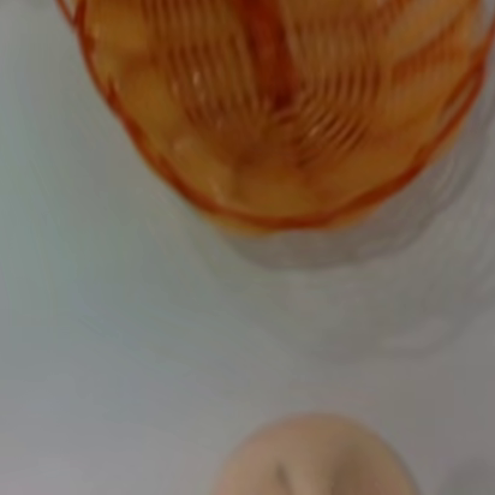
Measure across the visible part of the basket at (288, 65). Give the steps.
True size ~ 12.2 cm
Edge pixels: (91, 76), (483, 76)
Size in pixels = 483 - 91 = 392 px
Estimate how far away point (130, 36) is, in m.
0.250
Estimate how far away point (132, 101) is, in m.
0.236
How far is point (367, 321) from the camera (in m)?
0.253
